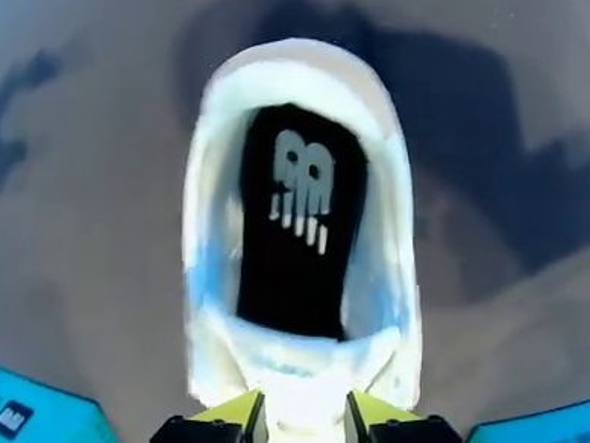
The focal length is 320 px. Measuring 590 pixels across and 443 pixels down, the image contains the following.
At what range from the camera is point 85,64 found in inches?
7.18

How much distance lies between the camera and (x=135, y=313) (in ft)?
0.749

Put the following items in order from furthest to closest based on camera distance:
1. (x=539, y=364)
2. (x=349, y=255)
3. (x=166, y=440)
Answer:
(x=539, y=364), (x=349, y=255), (x=166, y=440)

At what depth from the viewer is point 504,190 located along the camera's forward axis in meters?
0.185

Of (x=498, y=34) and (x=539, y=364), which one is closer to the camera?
(x=498, y=34)

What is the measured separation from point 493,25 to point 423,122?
3.80 inches

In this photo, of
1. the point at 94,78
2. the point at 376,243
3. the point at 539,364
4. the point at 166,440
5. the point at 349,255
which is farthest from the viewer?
the point at 539,364

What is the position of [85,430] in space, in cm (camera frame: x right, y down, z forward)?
(-22.7, 20.8, 23.1)

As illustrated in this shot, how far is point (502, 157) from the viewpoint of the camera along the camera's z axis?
0.180 meters

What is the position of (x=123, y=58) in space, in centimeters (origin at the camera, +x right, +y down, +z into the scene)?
(-11.9, -11.9, 18.1)

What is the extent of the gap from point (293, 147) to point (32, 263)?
267 mm

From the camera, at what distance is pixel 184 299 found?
0.222 m

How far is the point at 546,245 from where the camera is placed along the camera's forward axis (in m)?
0.190

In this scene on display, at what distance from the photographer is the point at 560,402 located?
0.226 m

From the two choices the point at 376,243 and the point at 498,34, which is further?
the point at 498,34

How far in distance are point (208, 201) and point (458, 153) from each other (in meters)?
0.154

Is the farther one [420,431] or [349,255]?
[349,255]

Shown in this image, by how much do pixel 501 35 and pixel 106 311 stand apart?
1.207ft

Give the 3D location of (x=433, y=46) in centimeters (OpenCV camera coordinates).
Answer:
(8.4, -11.4, 16.7)

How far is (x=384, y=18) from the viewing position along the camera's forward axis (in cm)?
16.6

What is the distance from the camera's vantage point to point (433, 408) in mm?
233

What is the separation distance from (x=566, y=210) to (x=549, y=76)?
0.337 feet

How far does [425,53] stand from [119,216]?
23.3 centimetres
